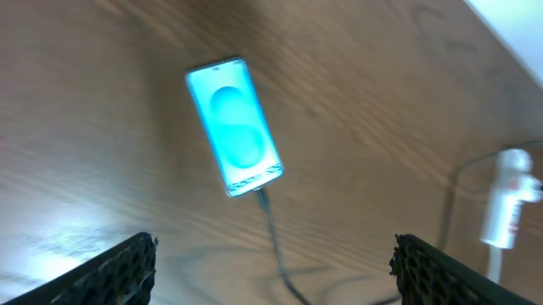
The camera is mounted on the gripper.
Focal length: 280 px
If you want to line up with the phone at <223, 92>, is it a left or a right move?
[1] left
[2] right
1
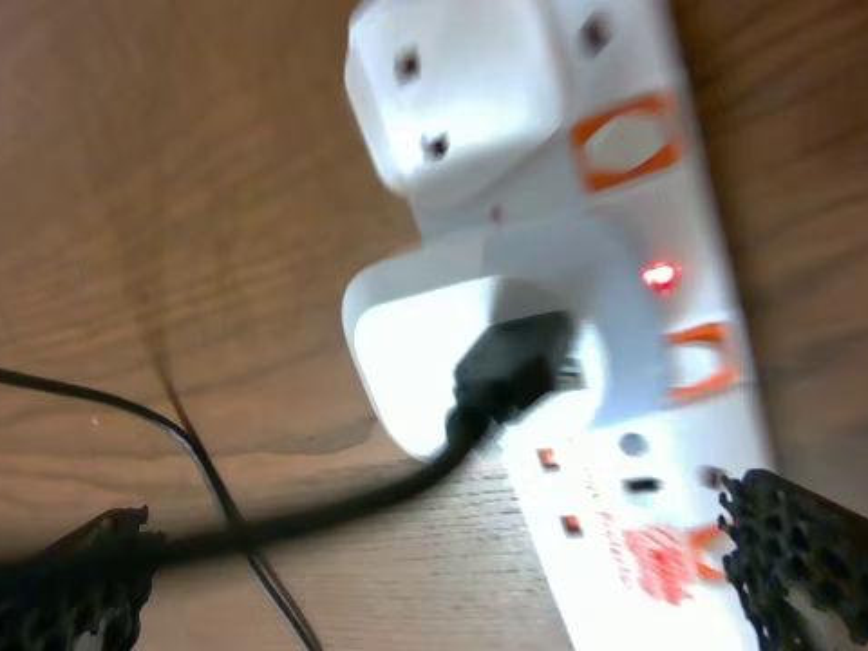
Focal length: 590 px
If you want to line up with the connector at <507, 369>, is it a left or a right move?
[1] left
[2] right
2
